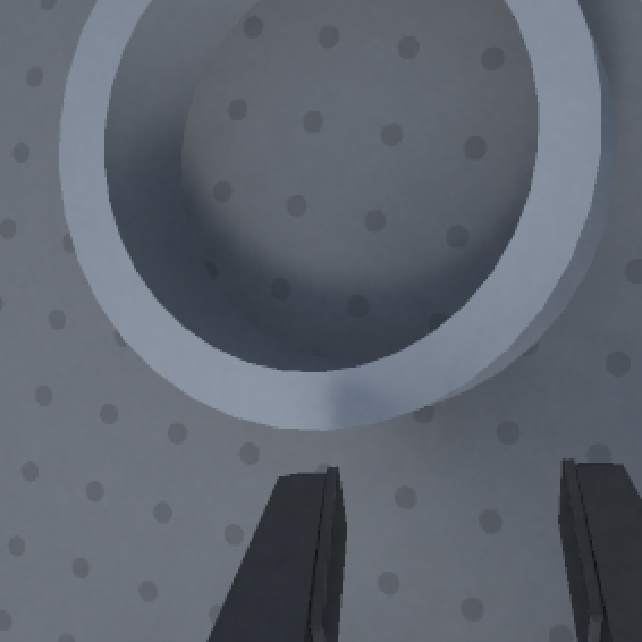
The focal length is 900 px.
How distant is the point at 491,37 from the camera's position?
157 millimetres

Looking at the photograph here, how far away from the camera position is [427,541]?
16.4 cm

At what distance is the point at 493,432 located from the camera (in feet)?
0.520

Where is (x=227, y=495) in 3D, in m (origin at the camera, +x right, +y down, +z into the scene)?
(-0.018, 0.034, 0.180)

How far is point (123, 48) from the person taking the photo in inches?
6.27

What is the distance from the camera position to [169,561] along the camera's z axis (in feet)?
0.609

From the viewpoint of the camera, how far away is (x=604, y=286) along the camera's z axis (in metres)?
0.150

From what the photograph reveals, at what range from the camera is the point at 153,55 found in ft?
0.545

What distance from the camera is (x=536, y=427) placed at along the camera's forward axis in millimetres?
155

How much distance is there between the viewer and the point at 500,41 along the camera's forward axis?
157 millimetres
